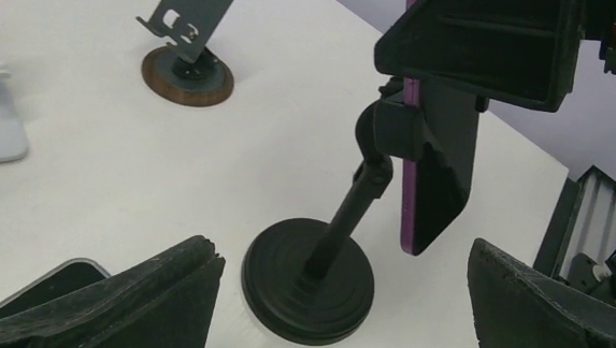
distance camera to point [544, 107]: 6 in
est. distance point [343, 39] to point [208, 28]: 11 in
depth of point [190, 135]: 18 in
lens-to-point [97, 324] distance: 3 in
